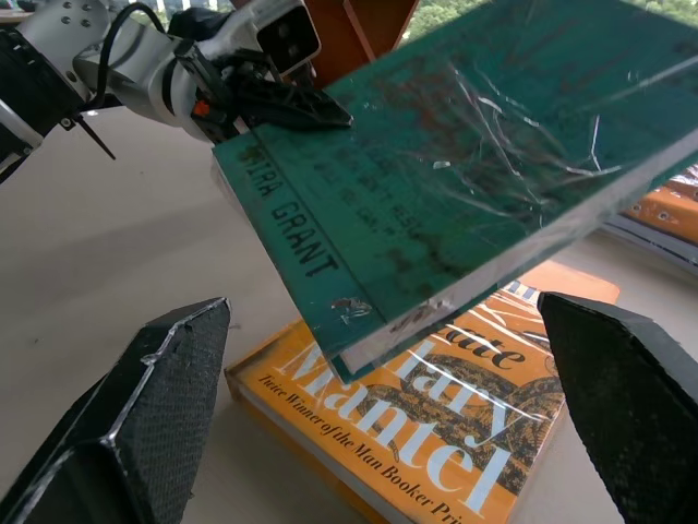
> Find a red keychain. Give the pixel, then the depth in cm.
not in this picture
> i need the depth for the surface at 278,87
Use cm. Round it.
26
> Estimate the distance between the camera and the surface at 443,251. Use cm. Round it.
18
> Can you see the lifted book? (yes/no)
yes
